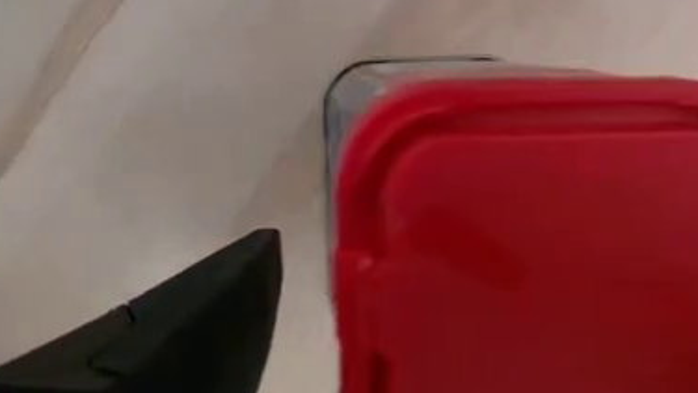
(1) The red lid seen at x=542, y=280, left or right of the fingertips, and how much?
Solution: 0.2in to the right
